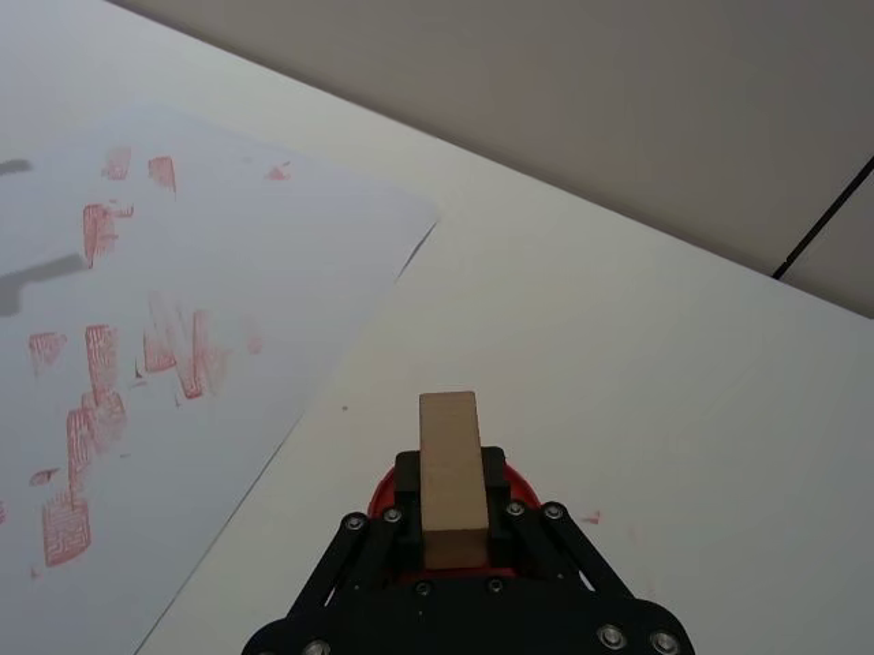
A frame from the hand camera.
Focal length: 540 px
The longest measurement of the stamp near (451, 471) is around two inches.
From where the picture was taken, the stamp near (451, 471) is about six inches away.
